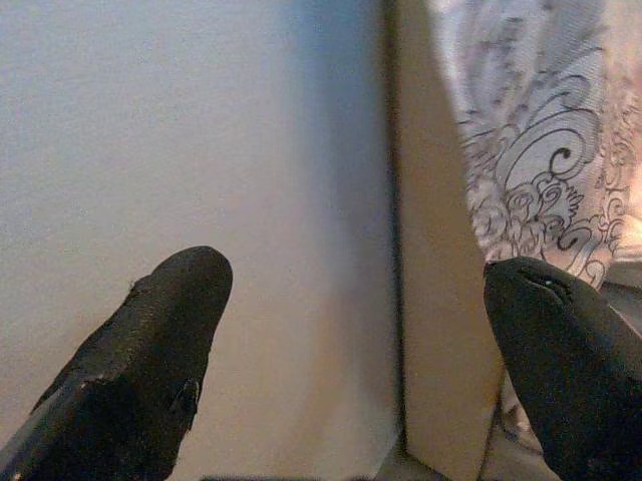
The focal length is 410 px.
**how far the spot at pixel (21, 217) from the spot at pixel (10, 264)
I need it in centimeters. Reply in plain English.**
Around 2.2 centimeters.

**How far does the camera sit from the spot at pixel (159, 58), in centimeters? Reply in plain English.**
That's 22.2 centimeters.

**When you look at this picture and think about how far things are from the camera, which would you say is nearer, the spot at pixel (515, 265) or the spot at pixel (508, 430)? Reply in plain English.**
Looks like the spot at pixel (515, 265).

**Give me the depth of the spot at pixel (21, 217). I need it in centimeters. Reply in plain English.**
18.6 centimeters, roughly.

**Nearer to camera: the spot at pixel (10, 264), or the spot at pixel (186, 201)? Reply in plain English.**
Should be the spot at pixel (10, 264).

